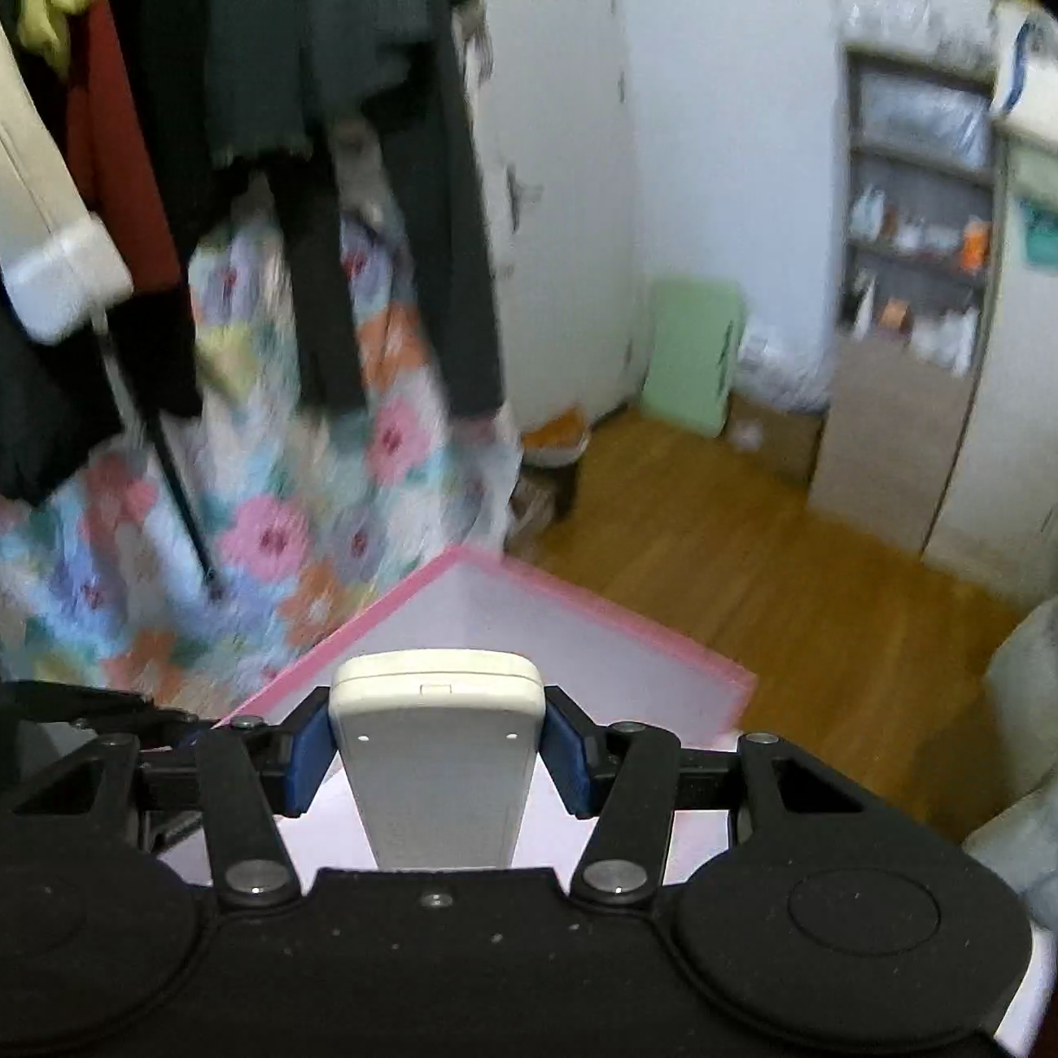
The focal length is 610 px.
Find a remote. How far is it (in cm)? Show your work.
Position in the image: (436, 758)
Edges: (341, 761), (536, 758)
Size in pixels = sqrt((536 - 341)**2 + (761 - 758)**2) = 195 px
Actual size ~ 4.2 cm
Depth = focal length * actual size / size in pixels = 610 * 4.2 / 195 = 13.1 cm
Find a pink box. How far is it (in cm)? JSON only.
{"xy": [607, 627], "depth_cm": 33.9}
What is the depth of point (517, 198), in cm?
150.3
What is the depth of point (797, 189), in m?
1.457
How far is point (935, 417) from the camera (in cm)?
130.6
